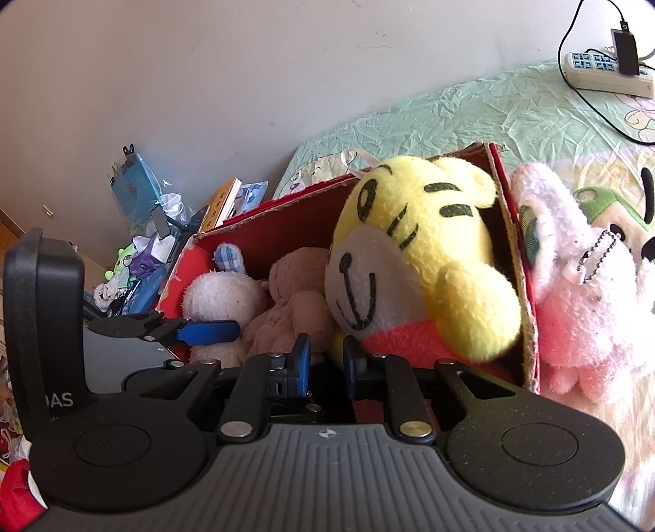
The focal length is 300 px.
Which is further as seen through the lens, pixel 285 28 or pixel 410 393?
pixel 285 28

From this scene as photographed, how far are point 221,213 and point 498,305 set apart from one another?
21.30 inches

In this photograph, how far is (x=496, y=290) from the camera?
0.092 metres

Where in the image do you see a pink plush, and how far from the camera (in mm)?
[581, 295], 97 mm

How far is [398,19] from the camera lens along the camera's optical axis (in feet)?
1.211

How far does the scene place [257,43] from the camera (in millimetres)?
439

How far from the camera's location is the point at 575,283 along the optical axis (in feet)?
0.322

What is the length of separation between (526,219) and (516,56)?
50.2 cm

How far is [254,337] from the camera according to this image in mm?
214

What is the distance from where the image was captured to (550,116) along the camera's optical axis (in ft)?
0.934

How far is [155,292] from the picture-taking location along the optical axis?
0.628 metres

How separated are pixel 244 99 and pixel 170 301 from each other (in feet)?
1.535

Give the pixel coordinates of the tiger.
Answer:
[418,254]

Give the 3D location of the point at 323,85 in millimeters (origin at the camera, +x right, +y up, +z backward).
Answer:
(-12, 334, -497)

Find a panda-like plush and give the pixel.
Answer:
(631, 221)

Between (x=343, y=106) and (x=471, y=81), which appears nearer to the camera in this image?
(x=471, y=81)

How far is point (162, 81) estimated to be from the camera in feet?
1.664

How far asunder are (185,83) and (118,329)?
580 mm

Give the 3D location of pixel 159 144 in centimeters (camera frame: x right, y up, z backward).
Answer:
(-43.1, 31.1, -64.9)

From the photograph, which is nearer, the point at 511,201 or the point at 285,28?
the point at 511,201
